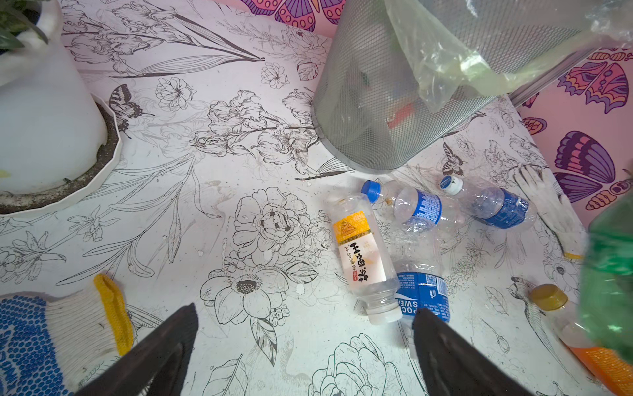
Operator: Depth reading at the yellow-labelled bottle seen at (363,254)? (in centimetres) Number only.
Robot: 28.4
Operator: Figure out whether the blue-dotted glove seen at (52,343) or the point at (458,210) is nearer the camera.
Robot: blue-dotted glove seen at (52,343)
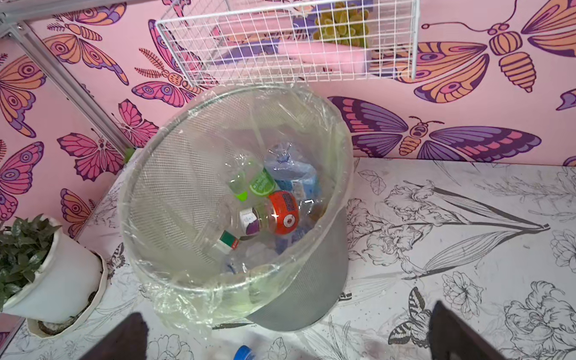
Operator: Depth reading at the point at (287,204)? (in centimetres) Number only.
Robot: 38.8
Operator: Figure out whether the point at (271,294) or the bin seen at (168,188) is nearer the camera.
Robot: point at (271,294)
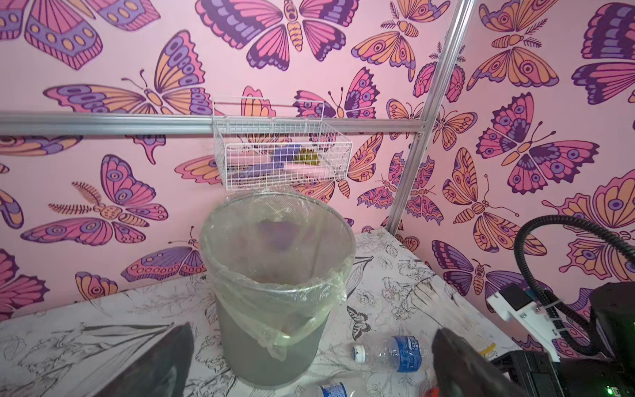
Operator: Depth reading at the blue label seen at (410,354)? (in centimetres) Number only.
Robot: 51.5
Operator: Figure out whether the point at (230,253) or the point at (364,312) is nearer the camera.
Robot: point at (230,253)
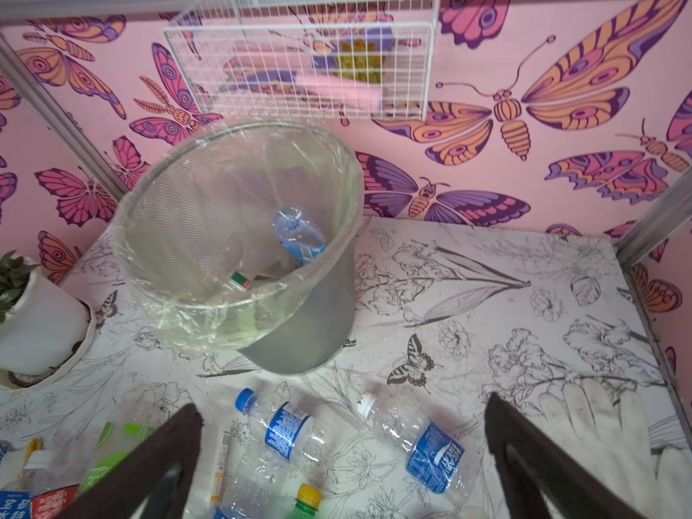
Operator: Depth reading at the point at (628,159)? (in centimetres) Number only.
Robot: 46.8
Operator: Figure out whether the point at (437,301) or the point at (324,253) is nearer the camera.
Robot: point at (324,253)
